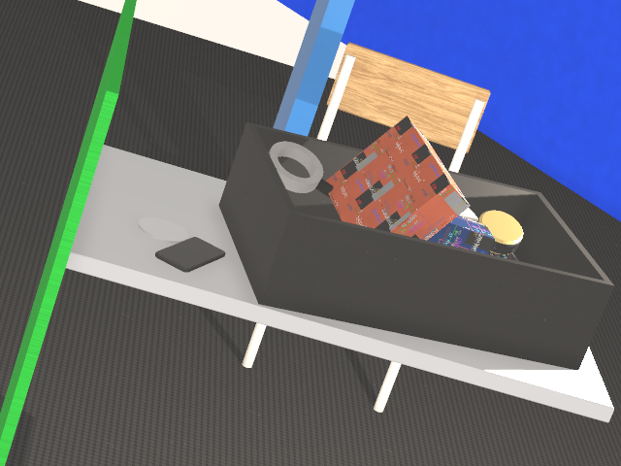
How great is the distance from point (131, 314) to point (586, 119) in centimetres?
294.4

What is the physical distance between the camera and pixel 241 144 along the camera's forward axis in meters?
3.383

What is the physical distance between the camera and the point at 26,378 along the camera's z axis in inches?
122.00

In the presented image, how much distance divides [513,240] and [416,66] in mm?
1905

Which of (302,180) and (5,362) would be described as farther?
(5,362)

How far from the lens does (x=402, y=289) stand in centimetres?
313.0

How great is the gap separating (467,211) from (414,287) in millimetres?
320

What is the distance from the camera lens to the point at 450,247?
312.5 centimetres

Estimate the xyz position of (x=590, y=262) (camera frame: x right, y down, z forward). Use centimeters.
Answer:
(49.3, 5.2, 328.7)

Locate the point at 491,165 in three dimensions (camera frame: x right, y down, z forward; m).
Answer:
(0.731, -0.272, 7.546)

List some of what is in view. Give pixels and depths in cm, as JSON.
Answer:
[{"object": "can", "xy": [503, 231], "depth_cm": 334.2}, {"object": "phone", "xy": [190, 254], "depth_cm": 316.0}]

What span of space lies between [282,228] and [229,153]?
3614 millimetres

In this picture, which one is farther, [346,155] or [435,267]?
[346,155]

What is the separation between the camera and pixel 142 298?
5281mm

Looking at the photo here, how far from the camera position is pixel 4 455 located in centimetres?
315.2

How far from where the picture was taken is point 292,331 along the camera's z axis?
3096 mm

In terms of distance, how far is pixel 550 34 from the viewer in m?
7.662

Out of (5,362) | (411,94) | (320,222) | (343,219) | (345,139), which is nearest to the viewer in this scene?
(320,222)
